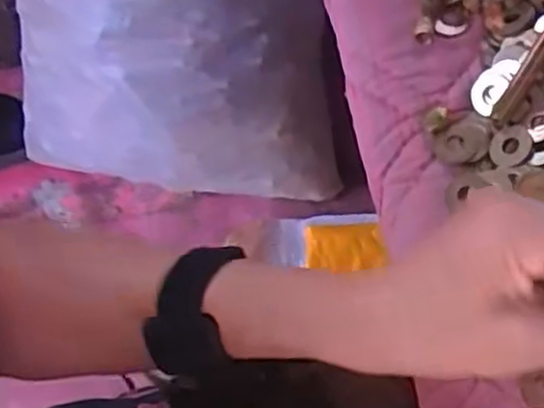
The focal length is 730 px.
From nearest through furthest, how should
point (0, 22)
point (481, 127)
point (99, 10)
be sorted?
point (481, 127) < point (99, 10) < point (0, 22)

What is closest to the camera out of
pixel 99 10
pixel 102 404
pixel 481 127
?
pixel 481 127

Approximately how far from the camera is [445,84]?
0.422m

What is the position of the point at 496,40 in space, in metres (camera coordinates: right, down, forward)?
(0.133, -0.097, 0.425)

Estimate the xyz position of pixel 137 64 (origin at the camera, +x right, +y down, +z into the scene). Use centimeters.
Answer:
(-12.9, -13.6, 75.8)

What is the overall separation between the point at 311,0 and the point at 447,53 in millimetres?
431

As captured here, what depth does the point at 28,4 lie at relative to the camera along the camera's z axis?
0.788 m

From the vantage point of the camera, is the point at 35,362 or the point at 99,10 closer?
the point at 35,362

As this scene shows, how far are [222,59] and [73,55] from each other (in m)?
0.147

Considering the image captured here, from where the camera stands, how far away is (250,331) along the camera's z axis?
0.315 metres

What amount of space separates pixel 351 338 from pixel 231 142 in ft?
1.807

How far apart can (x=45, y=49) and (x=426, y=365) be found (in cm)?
64.2

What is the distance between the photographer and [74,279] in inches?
13.35

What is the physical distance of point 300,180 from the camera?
87.5cm

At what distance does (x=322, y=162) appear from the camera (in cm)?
91.6

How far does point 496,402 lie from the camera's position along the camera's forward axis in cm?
35.7

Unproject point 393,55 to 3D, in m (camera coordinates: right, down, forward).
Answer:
(0.072, -0.087, 0.429)

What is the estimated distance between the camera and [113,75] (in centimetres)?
77.7

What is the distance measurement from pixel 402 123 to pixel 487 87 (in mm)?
55

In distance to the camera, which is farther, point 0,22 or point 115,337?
point 0,22

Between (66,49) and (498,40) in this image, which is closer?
(498,40)

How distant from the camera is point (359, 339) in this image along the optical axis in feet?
0.963

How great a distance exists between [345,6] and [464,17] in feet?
0.237
